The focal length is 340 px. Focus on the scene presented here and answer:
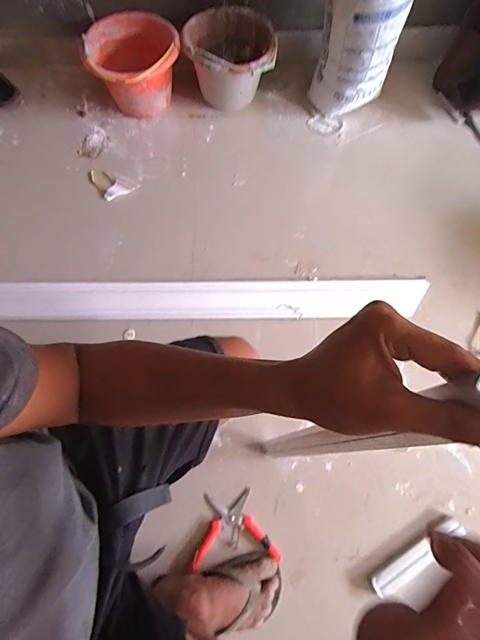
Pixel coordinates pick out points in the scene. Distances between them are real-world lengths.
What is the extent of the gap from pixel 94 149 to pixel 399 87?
1.129 metres

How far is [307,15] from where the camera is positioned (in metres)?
0.975

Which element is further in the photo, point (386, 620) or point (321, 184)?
point (321, 184)

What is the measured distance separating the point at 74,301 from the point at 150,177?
0.451 meters

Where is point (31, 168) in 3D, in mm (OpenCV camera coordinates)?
(-735, -536, 1085)

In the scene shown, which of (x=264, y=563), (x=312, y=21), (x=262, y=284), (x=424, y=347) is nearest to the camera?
(x=424, y=347)

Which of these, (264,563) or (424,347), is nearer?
(424,347)

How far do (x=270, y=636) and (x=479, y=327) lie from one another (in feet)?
2.656

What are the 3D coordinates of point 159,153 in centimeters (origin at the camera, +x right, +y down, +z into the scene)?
(-26.2, -54.5, 101.0)

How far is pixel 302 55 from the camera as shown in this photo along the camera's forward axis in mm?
1053

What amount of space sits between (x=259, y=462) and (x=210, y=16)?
131.7cm

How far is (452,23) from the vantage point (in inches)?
42.10

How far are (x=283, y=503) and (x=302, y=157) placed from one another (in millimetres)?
959

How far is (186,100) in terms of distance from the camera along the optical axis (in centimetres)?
112.2

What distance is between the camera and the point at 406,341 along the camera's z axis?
0.702ft

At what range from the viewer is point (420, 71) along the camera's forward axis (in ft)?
3.906

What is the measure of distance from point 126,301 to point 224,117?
72.6cm

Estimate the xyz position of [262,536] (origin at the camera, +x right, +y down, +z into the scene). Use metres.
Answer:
(0.042, 0.424, 0.756)

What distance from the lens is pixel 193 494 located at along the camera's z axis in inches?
30.43

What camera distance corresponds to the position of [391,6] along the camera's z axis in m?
0.756

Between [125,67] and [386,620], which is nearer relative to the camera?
[386,620]

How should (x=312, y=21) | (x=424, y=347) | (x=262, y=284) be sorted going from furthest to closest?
(x=312, y=21) > (x=262, y=284) > (x=424, y=347)

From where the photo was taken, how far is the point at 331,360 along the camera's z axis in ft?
0.802
